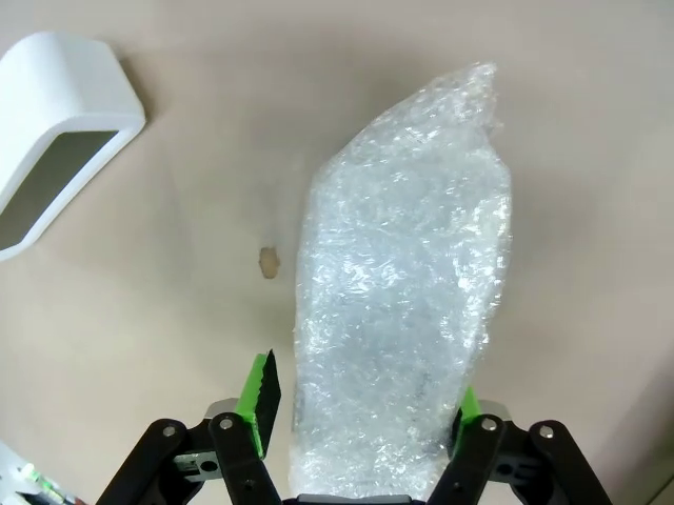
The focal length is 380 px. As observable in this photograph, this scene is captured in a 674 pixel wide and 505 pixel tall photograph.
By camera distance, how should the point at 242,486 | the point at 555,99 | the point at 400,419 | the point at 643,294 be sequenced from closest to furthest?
the point at 242,486, the point at 400,419, the point at 555,99, the point at 643,294

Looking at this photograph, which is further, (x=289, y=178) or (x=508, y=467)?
(x=289, y=178)

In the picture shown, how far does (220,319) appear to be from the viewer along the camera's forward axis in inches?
7.55

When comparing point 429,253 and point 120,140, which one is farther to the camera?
point 120,140

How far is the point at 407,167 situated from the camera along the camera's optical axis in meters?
0.085

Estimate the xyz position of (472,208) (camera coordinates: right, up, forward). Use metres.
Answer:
(0.031, 0.012, 0.082)

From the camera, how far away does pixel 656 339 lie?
0.552ft

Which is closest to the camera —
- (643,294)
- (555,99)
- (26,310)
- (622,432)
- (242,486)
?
(242,486)

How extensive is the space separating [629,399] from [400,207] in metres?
0.223

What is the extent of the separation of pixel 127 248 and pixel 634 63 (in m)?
0.278

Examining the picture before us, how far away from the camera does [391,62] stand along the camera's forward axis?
0.143 m

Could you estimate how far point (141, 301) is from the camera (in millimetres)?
195

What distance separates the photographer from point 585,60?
0.427 ft

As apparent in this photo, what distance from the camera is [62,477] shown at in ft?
0.951

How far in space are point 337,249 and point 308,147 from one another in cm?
8.4

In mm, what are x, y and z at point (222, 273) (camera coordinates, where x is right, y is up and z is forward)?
(-56, -6, 183)

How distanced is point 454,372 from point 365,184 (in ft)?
0.172

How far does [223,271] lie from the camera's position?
0.183m

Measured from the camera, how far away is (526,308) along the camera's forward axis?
0.171 metres

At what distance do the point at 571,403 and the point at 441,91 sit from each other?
0.199m

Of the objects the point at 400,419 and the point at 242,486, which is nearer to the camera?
the point at 242,486

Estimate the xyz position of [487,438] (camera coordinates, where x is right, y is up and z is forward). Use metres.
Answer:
(0.039, -0.046, 0.086)

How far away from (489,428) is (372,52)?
5.70 inches
